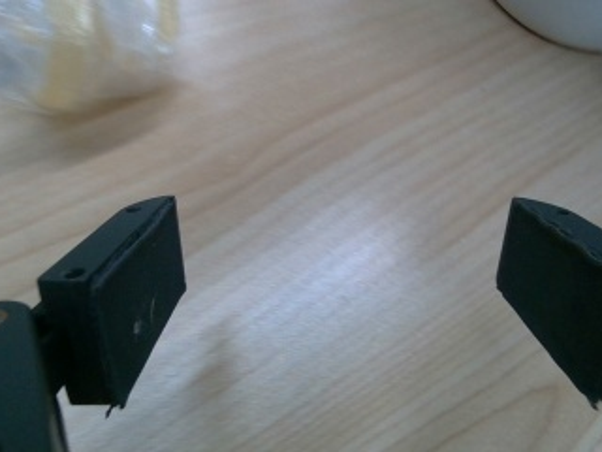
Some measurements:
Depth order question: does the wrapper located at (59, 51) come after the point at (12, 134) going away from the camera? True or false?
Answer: False.
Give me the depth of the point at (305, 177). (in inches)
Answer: About 6.3 in.
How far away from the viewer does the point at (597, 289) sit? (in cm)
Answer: About 7.1 cm.
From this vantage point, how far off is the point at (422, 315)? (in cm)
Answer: About 13.4 cm.
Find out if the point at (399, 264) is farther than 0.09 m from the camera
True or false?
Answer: True.
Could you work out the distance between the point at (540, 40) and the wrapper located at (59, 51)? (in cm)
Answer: About 22.0 cm.
